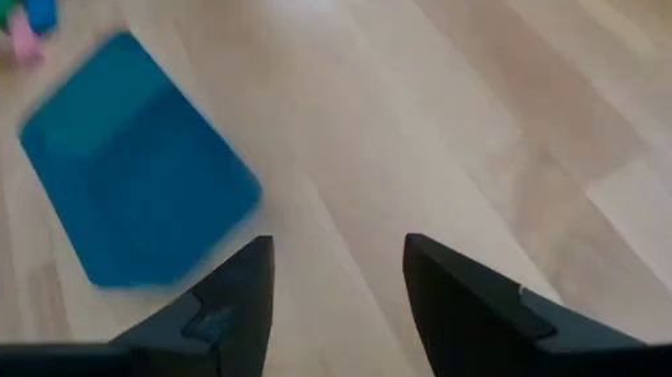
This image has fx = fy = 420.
- Please report the distance between the fingertips and the teal tray located at <134, 157>.
- 0.308 m
